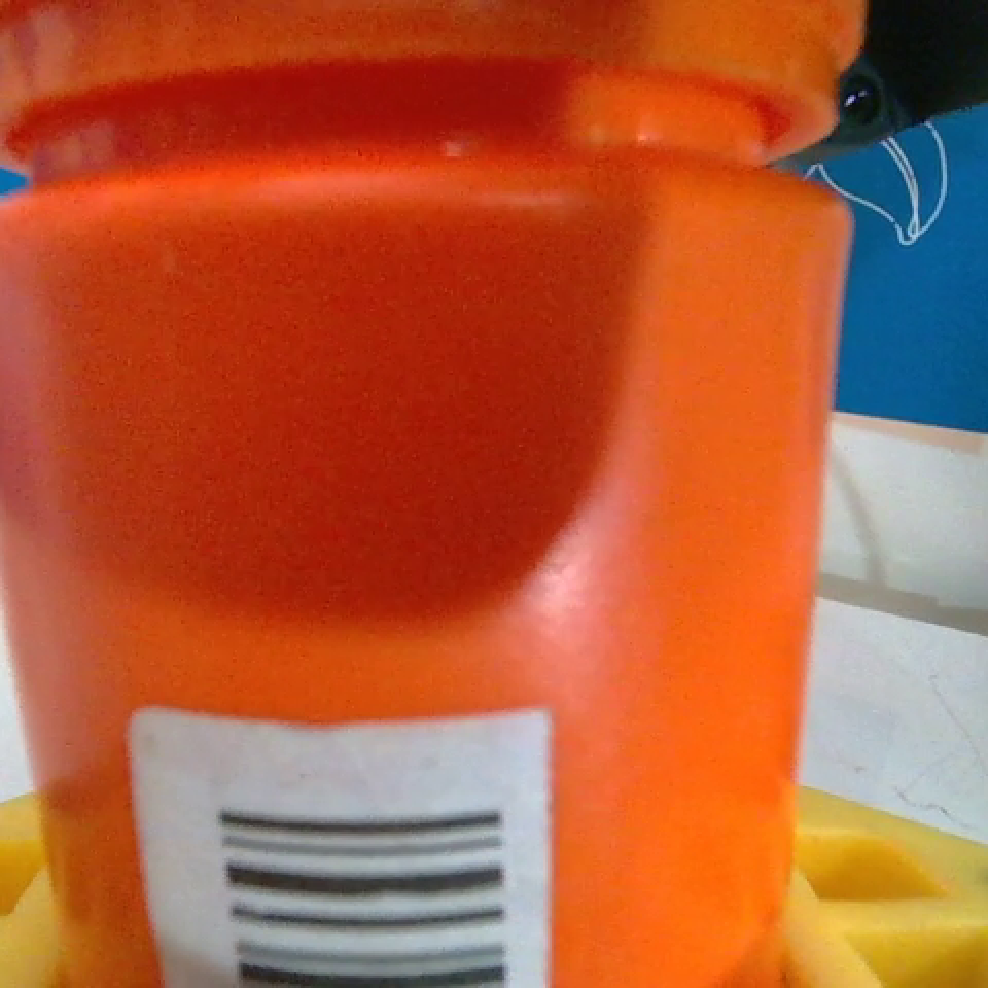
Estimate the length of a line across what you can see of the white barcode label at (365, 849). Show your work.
Actual span ≈ 2.6 cm
Edges: (140, 849), (548, 849)
Span in the image = 548 − 140 = 408 px
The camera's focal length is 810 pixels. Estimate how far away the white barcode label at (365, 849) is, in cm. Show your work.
Depth = focal length × actual span ÷ span in the image = 810 × 2.6 ÷ 408 = 5.2 cm
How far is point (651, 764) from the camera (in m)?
0.049
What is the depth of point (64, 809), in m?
0.055
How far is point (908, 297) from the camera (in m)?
0.555
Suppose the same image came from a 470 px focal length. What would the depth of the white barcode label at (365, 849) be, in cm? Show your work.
Depth = focal length × actual span ÷ span in the image = 470 × 2.6 ÷ 408 = 3.0 cm
